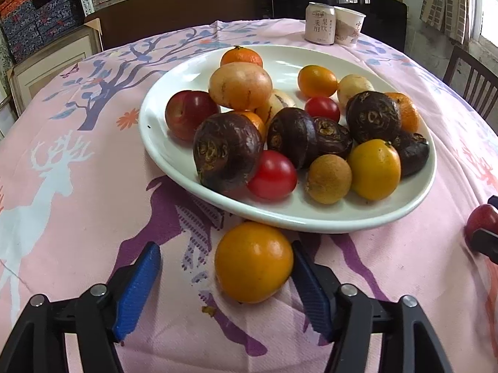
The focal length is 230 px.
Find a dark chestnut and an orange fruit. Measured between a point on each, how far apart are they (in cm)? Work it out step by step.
Dark chestnut: pixel (227, 141), depth ≈ 10.1 cm
Orange fruit: pixel (254, 259), depth ≈ 8.9 cm
Gap across the image ≈ 5.1 cm
Depth gap = 10.1 - 8.9 = 1.2 cm
Total distance = √(gap across the image² + depth gap²) = √(5.1² + 1.2²) = 5.2 cm
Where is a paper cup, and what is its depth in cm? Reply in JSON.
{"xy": [350, 20], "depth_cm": 30.8}
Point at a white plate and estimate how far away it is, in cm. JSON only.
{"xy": [192, 76], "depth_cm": 21.8}
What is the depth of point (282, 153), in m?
0.130
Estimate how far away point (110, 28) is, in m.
0.808
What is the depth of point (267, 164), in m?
0.118
